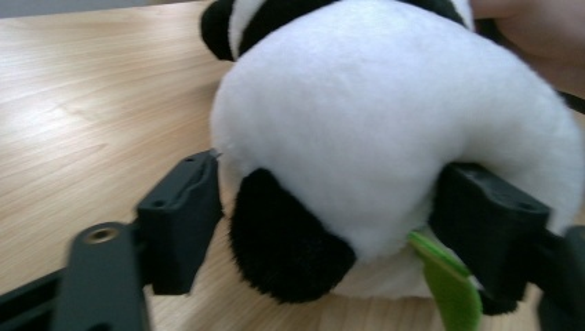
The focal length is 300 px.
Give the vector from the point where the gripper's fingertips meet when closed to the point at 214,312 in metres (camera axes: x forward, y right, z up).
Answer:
(0.011, -0.042, -0.054)

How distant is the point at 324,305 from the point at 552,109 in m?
0.11

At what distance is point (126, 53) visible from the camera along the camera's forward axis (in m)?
0.26

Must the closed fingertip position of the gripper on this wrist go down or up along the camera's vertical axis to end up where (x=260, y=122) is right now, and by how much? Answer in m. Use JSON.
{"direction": "up", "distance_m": 0.020}

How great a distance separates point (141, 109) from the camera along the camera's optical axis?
20.7 centimetres

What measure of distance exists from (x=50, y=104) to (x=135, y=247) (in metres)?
0.18

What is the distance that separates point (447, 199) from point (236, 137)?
2.50 inches

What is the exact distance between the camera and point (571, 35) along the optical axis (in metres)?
0.21

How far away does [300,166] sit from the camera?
3.22 inches

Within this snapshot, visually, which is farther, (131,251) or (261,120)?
(261,120)

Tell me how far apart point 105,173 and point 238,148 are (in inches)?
4.40

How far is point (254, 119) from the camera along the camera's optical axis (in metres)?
0.09

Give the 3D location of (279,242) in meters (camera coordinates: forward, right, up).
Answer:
(0.094, -0.004, -0.024)

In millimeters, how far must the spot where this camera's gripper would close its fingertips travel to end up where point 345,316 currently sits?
67

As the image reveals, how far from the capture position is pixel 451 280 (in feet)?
0.29

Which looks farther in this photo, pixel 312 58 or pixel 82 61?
pixel 82 61

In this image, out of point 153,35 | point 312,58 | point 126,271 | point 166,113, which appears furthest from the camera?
point 153,35

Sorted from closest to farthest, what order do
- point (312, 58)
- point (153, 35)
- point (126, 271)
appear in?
point (126, 271) < point (312, 58) < point (153, 35)

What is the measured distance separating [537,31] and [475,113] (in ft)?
0.71

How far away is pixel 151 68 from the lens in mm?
248

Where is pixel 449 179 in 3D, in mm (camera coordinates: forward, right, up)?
(82, 43, -4)

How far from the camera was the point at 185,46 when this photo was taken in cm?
29.0

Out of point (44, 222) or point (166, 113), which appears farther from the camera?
point (166, 113)

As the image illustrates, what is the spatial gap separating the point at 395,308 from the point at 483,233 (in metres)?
0.09

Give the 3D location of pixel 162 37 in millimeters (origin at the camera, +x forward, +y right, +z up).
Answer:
(291, -128, 125)

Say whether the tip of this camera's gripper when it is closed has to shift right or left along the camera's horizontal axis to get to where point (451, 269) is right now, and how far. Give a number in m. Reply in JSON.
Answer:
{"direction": "right", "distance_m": 0.036}

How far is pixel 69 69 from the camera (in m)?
0.22
